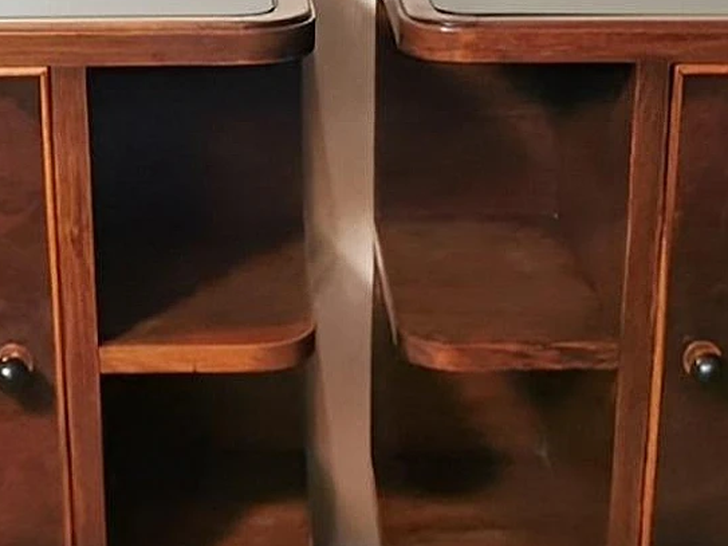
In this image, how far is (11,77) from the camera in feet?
4.24

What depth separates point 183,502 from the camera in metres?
1.68

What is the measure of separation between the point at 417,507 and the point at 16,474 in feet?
1.49

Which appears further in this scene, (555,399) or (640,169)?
(555,399)

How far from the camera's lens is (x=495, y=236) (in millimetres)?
1683

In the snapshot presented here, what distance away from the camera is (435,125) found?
172cm

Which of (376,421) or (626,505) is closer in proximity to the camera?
(626,505)

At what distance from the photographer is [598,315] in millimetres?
1466

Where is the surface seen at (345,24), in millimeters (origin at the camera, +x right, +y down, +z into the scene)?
(-19, -247, 1702)

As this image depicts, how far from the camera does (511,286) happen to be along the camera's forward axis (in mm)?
1543

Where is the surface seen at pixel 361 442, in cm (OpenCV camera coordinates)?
(0, 19, 185)

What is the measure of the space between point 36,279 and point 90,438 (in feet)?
0.47

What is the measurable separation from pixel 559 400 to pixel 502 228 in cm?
18

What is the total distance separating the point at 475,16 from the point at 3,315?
1.46ft

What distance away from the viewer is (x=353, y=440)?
1.85 m

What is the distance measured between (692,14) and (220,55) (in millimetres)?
375

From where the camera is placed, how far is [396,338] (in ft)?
4.80

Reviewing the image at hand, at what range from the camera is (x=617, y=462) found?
143 centimetres

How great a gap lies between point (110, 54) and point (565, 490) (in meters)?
0.70

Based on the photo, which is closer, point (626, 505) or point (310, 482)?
point (626, 505)

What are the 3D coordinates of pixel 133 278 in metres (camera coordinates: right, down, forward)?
(-0.21, 0.01, 1.55)
